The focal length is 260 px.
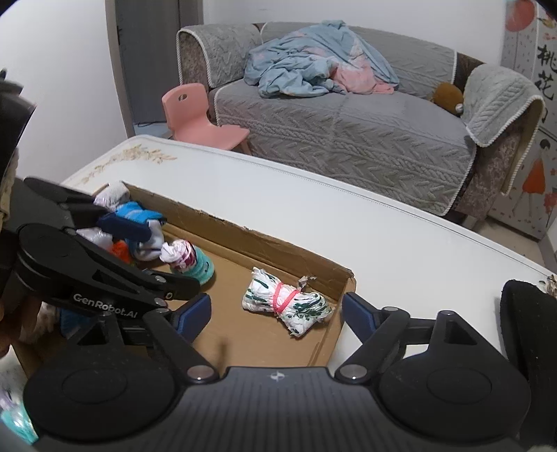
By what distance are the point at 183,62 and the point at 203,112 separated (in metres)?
0.311

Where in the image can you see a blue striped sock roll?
(134, 212)

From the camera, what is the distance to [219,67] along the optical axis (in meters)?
1.055

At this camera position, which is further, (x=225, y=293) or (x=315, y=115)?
(x=315, y=115)

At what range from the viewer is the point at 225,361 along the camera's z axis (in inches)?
7.29

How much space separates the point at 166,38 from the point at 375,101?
1.636m

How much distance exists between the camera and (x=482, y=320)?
20.0cm

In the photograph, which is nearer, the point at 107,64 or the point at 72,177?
the point at 72,177

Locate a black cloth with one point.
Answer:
(526, 313)

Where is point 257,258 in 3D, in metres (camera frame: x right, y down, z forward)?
(-0.019, 0.020, 0.243)

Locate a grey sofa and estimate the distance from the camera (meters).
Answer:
(348,115), 0.895 meters

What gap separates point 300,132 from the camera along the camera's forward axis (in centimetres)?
101.0

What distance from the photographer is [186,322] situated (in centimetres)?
9.8

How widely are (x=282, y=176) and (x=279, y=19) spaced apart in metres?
1.550

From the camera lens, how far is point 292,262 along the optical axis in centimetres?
22.3

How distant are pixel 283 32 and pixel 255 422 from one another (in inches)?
67.12

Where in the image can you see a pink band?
[276,298]

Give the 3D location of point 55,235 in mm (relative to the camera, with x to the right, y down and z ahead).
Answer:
(-121, -1, 102)

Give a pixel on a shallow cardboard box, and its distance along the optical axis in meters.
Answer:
[265,240], 0.226 meters

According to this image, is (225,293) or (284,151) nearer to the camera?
(225,293)

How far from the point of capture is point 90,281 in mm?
94

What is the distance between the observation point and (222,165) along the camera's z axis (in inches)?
15.75
